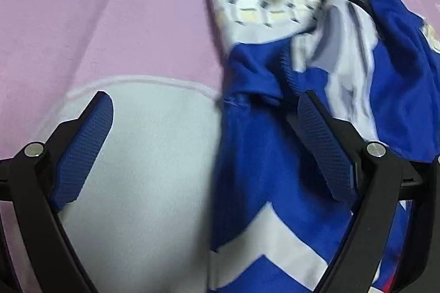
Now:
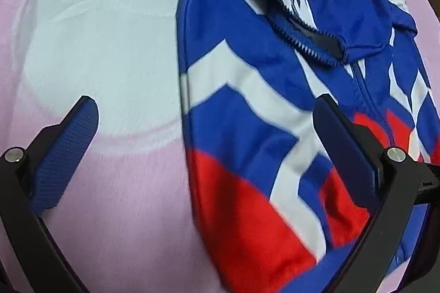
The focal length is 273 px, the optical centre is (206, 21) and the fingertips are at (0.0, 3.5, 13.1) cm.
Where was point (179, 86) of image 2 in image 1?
[207, 264]
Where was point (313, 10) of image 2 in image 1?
[377, 122]
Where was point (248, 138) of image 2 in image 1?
out of view
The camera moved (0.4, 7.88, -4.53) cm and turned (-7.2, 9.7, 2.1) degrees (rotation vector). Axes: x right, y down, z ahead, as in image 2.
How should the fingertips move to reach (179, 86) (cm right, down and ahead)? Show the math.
Match in image 1: (207, 264)
Lens distortion: too large to triangulate
Estimated depth ≈ 17.0 cm
Right of the camera ≈ -1.7 cm
Down from the camera ≈ 4.2 cm
Offset = (right, down, depth) − fingertips = (-1.7, 4.2, 17.0) − (0.0, 3.5, 13.1) = (-1.7, 0.7, 3.9) cm
Would closing now pinch that exact spot? no
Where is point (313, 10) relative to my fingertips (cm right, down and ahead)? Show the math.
Match in image 1: (377, 122)
Lens distortion: too large to triangulate
Estimated depth ≈ 24.4 cm
Right of the camera ≈ 10.1 cm
Down from the camera ≈ -1.0 cm
Offset = (right, down, depth) − fingertips = (10.1, -1.0, 24.4) − (0.0, 3.5, 13.1) = (10.1, -4.5, 11.3) cm
Would closing now pinch that exact spot? no
